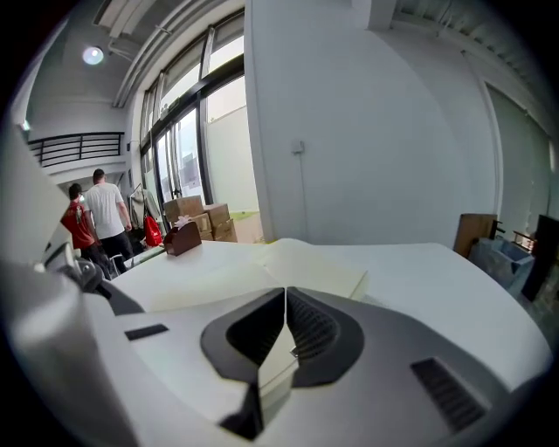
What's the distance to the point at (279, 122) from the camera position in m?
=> Roughly 0.862 m from the viewpoint.
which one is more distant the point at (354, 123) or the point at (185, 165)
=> The point at (185, 165) lies farther out.
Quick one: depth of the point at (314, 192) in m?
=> Estimated at 0.927 m.
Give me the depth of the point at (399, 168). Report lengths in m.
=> Depth: 0.679 m.
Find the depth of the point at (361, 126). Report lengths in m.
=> Maybe 0.691 m.
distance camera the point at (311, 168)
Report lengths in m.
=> Close to 0.889 m.
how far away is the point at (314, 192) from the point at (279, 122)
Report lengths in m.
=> I'd say 0.603 m.
